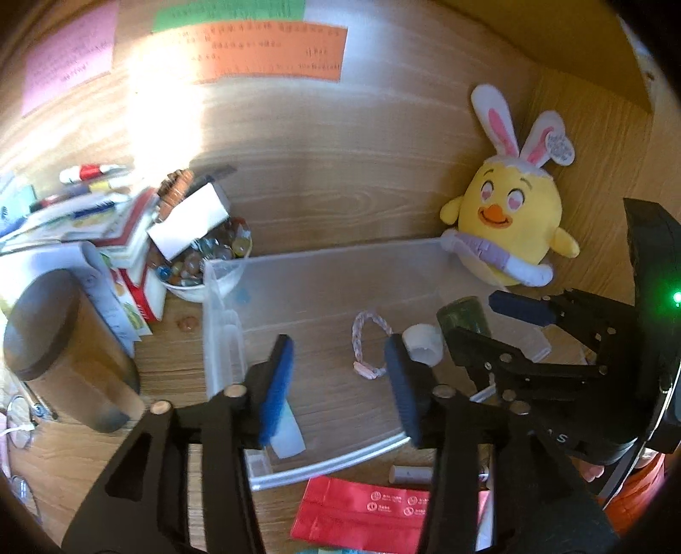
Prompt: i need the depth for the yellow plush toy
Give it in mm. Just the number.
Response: 262

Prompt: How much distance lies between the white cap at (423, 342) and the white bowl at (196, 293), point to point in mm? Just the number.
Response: 203

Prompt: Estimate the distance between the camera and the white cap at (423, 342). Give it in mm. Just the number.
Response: 207

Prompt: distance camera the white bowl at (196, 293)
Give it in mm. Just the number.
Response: 207

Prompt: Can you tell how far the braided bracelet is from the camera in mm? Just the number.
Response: 205

